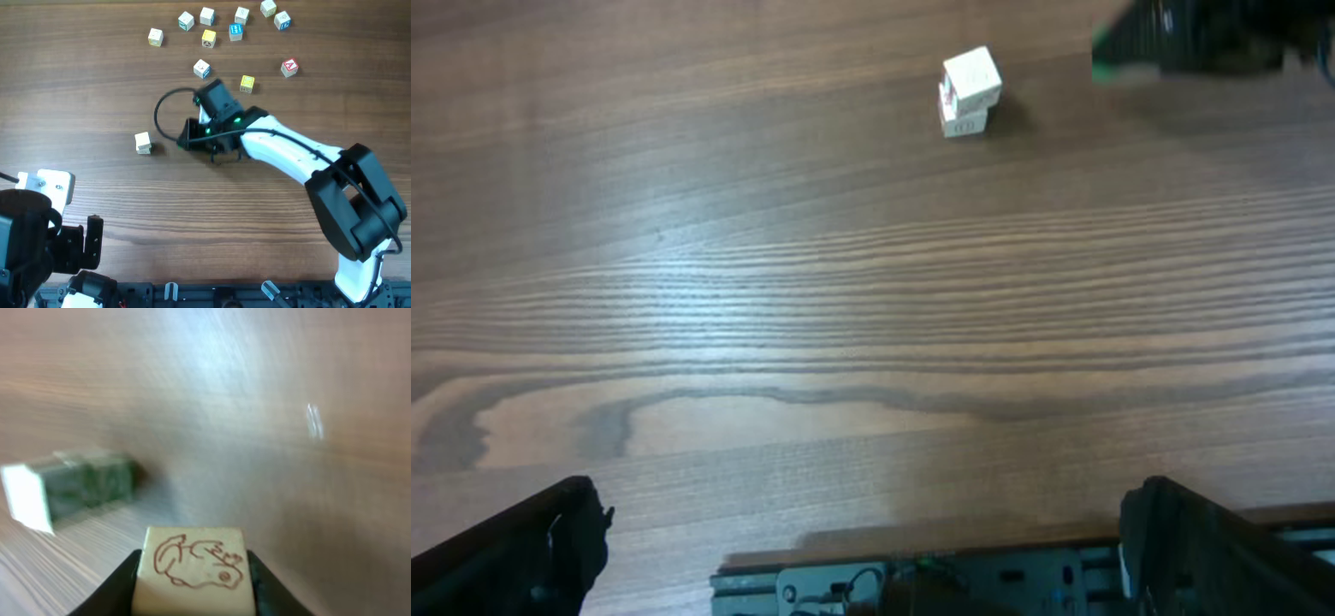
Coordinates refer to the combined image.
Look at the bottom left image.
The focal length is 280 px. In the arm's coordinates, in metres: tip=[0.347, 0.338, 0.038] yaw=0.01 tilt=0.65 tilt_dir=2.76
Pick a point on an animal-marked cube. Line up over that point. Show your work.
Animal-marked cube: pixel (192, 563)
Spot straight below the gripper: (251, 518)
Offset right in the picture: about 0.009 m (measured parallel to the ground, though from here the point appears left of the landing spot)
Offset up in the picture: about 0.010 m (measured parallel to the ground, though from here the point appears below the landing spot)
Picture right, in the arm's axes = (cos(yaw), sin(yaw)) = (cos(0.01), sin(0.01)) = (1.000, 0.010)
Picture up, in the arm's axes = (-sin(yaw), cos(yaw)) = (-0.010, 1.000)
Move = offset right * picture right + offset up * picture up = 0.009 * (1.000, 0.010) + 0.010 * (-0.010, 1.000) = (0.009, 0.010) m
New position = tip + move = (0.347, 0.338) + (0.009, 0.010) = (0.356, 0.348) m
Length of the move = sqrt(0.009^2 + 0.010^2) = 0.013 m
Lined up before moving (within 0.02 m)? 0.013 < 0.02, so yes
